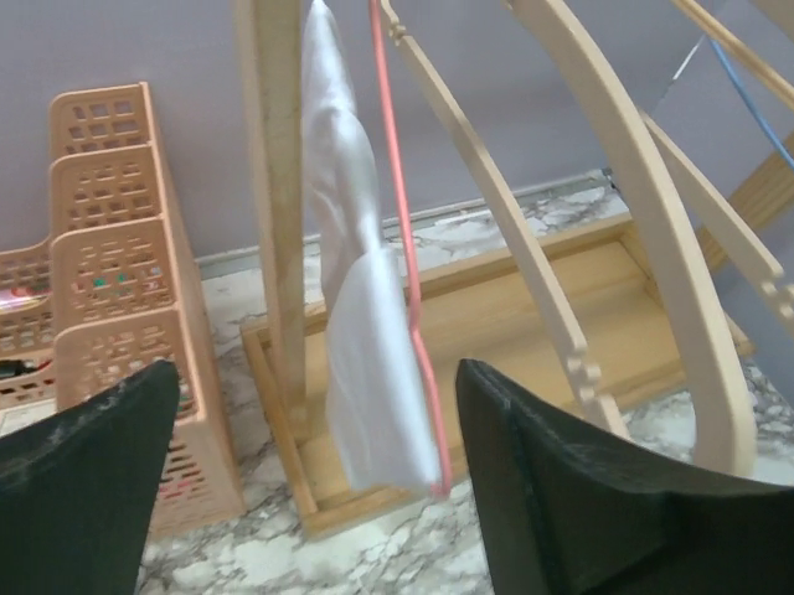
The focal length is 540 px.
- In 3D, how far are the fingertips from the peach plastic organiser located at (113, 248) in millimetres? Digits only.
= 310
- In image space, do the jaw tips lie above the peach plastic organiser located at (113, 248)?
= no
